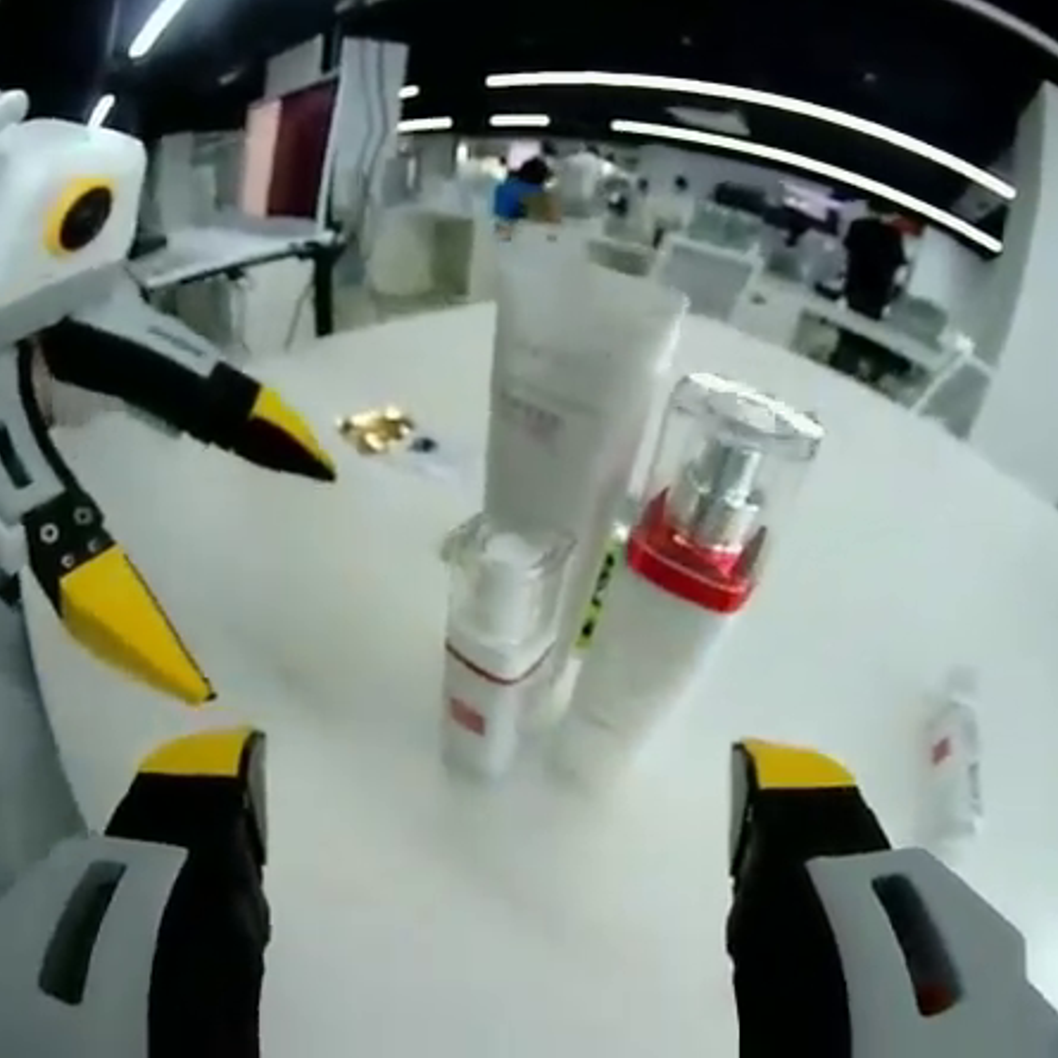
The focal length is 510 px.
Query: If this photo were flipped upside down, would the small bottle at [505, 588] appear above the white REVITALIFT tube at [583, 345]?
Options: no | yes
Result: yes
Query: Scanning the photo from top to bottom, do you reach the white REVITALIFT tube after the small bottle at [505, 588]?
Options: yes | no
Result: no
